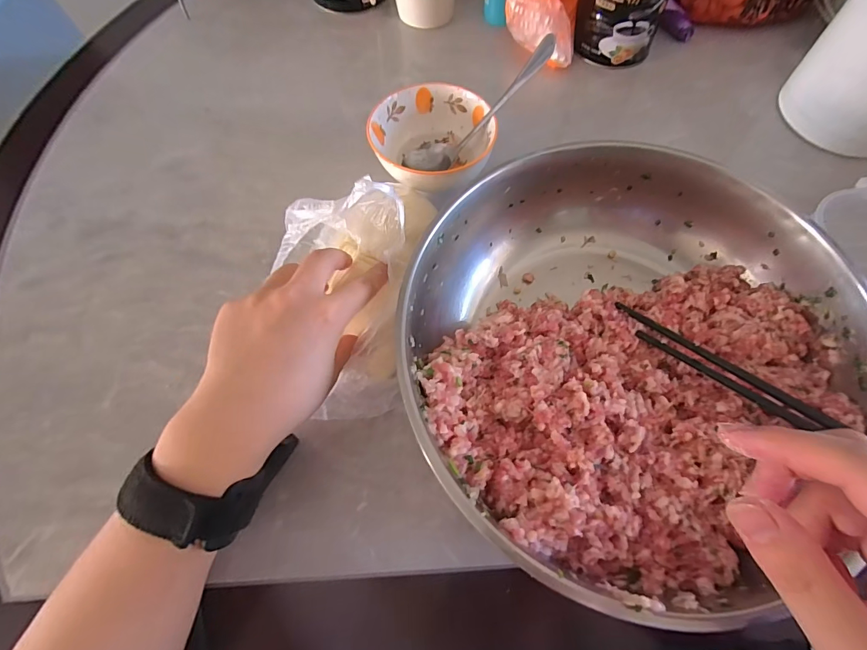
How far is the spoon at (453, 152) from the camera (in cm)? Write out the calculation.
Edges: (404, 166), (555, 40)
Physical size across the line of sight ≈ 17.5 cm
Size in pixels = sqrt((555 - 404)^2 + (166 - 40)^2) = 197 px
Focal length ≈ 410 px
Depth = focal length * physical size / size in pixels = 410 * 17.5 / 197 = 36.4 cm
